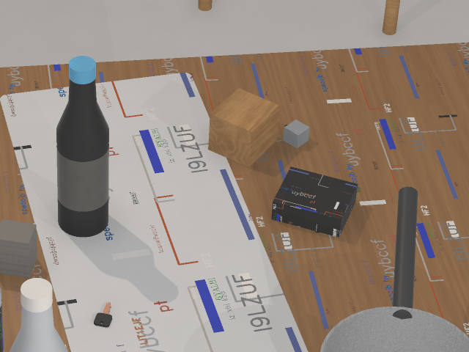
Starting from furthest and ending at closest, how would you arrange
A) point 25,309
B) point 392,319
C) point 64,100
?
point 64,100 → point 392,319 → point 25,309

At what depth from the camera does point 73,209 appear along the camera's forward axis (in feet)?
6.727

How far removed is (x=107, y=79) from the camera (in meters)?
2.316

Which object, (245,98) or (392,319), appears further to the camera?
(245,98)

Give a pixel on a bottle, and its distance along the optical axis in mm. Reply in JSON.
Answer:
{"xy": [83, 155], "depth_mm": 1997}

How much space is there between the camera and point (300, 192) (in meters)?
2.113

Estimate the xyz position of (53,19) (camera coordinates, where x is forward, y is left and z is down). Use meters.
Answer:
(3.558, 0.366, -0.316)

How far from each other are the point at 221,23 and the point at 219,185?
1.450 m

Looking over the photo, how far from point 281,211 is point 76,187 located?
0.251m

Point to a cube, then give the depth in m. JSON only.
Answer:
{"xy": [296, 133], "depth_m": 2.212}

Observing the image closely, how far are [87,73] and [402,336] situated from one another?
0.449 meters

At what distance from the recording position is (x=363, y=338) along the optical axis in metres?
1.893

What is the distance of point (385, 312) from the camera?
1.876 metres

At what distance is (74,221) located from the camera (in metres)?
2.063

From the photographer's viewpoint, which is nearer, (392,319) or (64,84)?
(392,319)

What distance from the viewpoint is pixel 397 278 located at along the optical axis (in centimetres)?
190.5

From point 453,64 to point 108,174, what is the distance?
575 mm

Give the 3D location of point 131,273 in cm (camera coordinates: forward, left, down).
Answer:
(203.4, 11.9, 11.2)

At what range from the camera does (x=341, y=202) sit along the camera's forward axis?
210.4 centimetres
